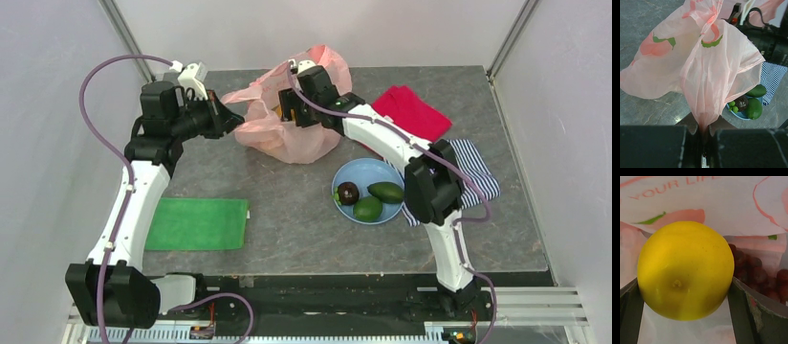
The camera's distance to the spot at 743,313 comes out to one hundred seven millimetres.
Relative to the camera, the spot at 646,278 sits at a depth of one hundred fourteen millimetres.
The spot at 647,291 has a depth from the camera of one hundred sixteen millimetres.
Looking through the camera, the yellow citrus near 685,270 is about one hundred twelve millimetres away.
